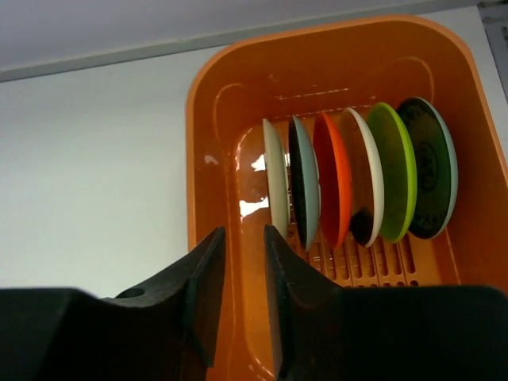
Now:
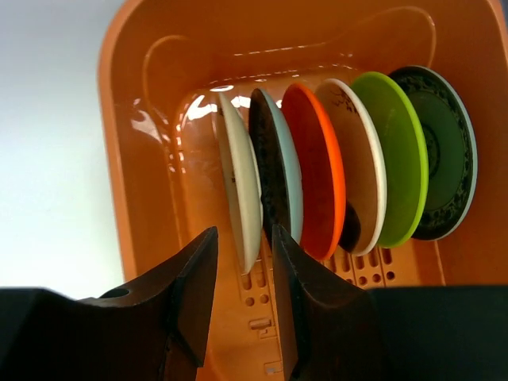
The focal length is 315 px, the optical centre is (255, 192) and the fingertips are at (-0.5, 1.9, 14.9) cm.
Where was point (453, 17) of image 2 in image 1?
[441, 63]
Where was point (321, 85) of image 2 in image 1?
[342, 115]
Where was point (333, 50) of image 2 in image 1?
[358, 93]
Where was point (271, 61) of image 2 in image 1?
[309, 103]
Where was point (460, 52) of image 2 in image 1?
[450, 88]
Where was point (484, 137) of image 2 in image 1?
[469, 152]
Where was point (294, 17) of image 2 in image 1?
[322, 69]
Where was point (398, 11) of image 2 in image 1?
[402, 61]
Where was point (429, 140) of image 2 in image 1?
[431, 156]
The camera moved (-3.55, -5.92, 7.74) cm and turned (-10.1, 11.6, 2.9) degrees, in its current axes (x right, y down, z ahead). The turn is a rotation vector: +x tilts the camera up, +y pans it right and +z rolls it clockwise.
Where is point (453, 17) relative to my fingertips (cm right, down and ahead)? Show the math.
In image 1: (441, 63)
Lens distortion: small
Corrected for the turn = (441, 63) rotated by (10.1, -11.6, -2.9) degrees = (368, 1)
Shift in x = 368 − 453 = -85 px
Pixels from centre = 368 − 255 = 113 px
Depth = (focal length × move right − pixels from centre × move ahead) ÷ shift = (315 × (-3.55) − 113 × 7.74) ÷ (-85) = (-1118.25 − 874.62) ÷ (-85) = -1992.87 ÷ (-85) = 23.4 cm
Right of the camera ≈ 14.9 cm
Down from the camera ≈ -13.2 cm
Offset = (right, down, depth) − fingertips = (14.9, -13.2, 23.4) − (-0.5, 1.9, 14.9) = (15.4, -15.1, 8.5) cm
Would closing now pinch that exact spot? no
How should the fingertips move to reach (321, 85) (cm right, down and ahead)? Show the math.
In image 1: (342, 115)
Lens distortion: small
Corrected for the turn = (342, 115) rotated by (10.1, -11.6, -2.9) degrees = (274, 54)
Shift in x = 274 − 321 = -47 px
Pixels from centre = 274 − 255 = 19 px
Depth = (focal length × move right − pixels from centre × move ahead) ÷ shift = (315 × (-3.55) − 19 × 7.74) ÷ (-47) = (-1118.25 − 147.06) ÷ (-47) = -1265.31 ÷ (-47) = 26.9 cm
Right of the camera = (x − centre x) × depth ÷ focal length = (321 − 255) × 26.9 ÷ 315 = 5.6 cm
Down from the camera = (y − centre y) × depth ÷ focal length = (85 − 192) × 26.9 ÷ 315 = -9.1 cm
Offset = (right, down, depth) − fingertips = (5.6, -9.1, 26.9) − (-0.5, 1.9, 14.9) = (6.1, -11.0, 12.0) cm
Would closing now pinch that exact spot? no
